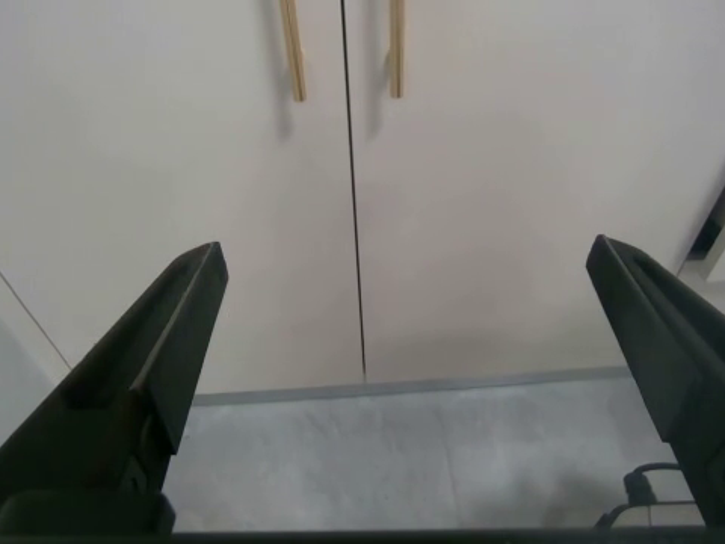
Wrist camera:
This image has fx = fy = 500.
Identify the one closer to the camera: the spot at pixel column 408, row 201 or the spot at pixel column 215, row 487.
The spot at pixel column 408, row 201 sits closer.
please estimate depth for the spot at pixel column 52, row 103
Use inches. Roughly is fine.
Somewhere near 16 inches.
I'd like to know the distance between the spot at pixel column 349, row 67 and the spot at pixel column 408, row 201. Use inches. Roughly is fine.
About 6 inches, straight-line.
What's the distance to the spot at pixel column 103, row 250 from the camera position? Use inches. Roughly is fine.
About 20 inches from the camera.
Tell which is farther away: the spot at pixel column 85, row 212 or the spot at pixel column 121, row 38.
The spot at pixel column 85, row 212 is more distant.
How far is the spot at pixel column 52, row 103 away from the spot at pixel column 121, row 38? Use inches. Roughly is fine.
It comes to 3 inches.
